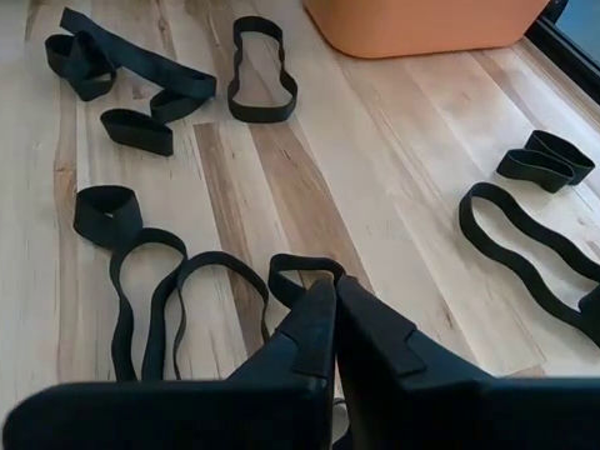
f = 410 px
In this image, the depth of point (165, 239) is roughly 25.9 cm.
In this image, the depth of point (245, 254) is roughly 26.6 cm.
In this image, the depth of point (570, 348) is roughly 25.4 cm.
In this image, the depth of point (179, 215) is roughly 27.8 cm.
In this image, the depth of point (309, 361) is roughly 6.2 cm.
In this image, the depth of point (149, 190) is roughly 28.7 cm.
